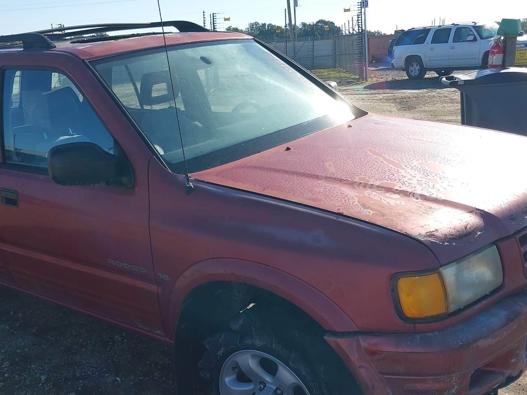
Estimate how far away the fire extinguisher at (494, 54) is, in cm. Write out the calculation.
Edges: (497, 37), (494, 68)
Physical size ~ 39.1 cm
Size in pixels = sqrt((497 - 494)**2 + (68 - 37)**2) = 31 px
Focal length ~ 590 px
Distance = focal length * physical size / size in pixels = 590 * 39.1 / 31 = 744.2 cm
